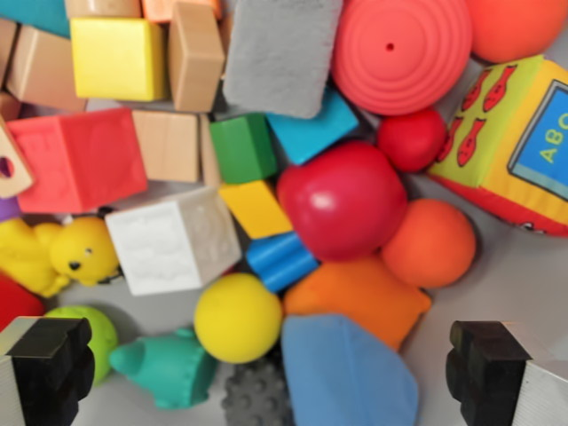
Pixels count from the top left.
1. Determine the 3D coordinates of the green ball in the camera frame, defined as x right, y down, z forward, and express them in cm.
(-13.2, 9.0, 32.1)
